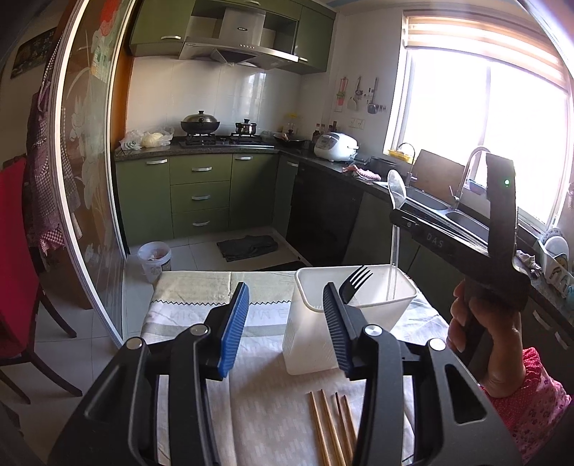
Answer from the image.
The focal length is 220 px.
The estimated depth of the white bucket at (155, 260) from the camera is 1.20 m.
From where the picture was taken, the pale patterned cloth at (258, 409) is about 0.22 m away.
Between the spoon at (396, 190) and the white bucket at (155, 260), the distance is 1.36 m.
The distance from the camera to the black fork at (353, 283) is 0.24 m.
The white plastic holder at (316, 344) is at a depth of 0.22 m.
